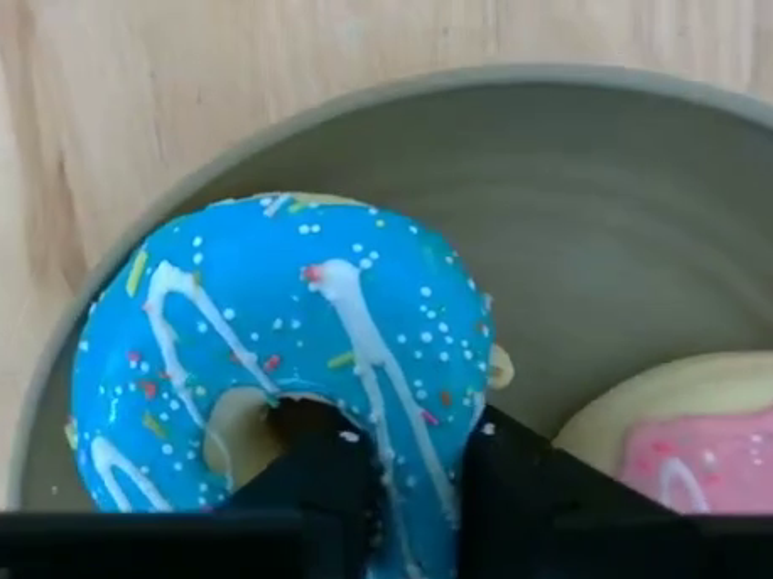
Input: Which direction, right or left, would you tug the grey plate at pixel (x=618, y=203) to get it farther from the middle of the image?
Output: right
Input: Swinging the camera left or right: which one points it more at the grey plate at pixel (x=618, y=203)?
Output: right
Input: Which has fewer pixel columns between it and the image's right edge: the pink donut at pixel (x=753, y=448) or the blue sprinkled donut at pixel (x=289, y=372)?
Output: the pink donut
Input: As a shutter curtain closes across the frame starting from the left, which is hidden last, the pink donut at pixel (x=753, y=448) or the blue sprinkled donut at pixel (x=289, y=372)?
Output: the pink donut
